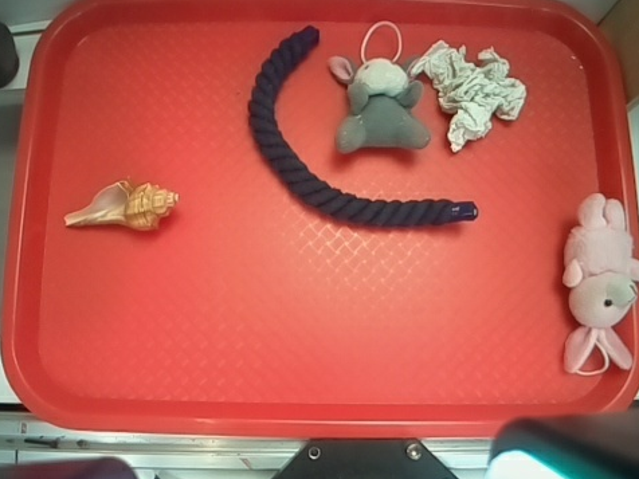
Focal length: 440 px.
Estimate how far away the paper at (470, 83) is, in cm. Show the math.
Actual size ≈ 5.4 cm
Edge pixels: (439, 101), (507, 63)
Size in the image = √((507 - 439)² + (101 - 63)²) = 78 px
Depth = focal length × actual size / size in the image = 440 × 5.4 / 78 = 30.5 cm
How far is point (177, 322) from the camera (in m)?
0.281
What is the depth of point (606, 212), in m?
0.267
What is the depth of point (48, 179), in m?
0.285
